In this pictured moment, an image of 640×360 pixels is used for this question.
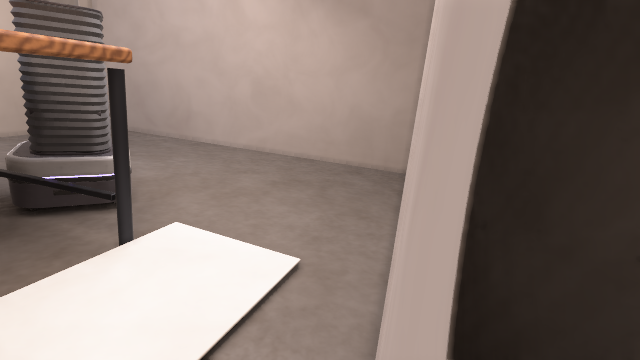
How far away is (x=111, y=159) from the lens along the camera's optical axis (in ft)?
5.306

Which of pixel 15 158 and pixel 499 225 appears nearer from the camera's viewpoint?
pixel 499 225

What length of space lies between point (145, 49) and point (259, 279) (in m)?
3.071

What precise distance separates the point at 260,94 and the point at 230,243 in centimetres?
203.0

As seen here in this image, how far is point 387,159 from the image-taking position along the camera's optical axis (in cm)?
297.2

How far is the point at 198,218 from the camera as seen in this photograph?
1.663 m

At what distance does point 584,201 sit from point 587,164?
18 millimetres

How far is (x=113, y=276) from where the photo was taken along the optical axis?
1.108m

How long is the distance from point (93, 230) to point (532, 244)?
1641 mm

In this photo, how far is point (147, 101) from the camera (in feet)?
11.406

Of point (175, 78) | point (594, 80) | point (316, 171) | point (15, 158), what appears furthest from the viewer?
point (175, 78)

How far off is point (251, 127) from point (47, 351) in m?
2.593

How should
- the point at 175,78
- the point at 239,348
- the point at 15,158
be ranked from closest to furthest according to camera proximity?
the point at 239,348
the point at 15,158
the point at 175,78

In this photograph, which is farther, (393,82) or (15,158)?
(393,82)

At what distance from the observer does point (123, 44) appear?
3.395 meters

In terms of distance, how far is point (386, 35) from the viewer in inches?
107.90

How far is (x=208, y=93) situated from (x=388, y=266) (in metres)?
2.580

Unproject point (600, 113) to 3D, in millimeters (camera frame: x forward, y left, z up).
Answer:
(163, -132, 31)

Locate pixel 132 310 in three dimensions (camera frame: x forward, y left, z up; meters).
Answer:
(0.965, 0.521, -0.363)

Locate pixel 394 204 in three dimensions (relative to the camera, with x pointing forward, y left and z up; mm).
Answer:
(2147, -461, -152)

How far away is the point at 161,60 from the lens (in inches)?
130.91

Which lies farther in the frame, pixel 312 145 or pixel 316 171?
pixel 312 145

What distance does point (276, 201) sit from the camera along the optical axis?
199.4cm
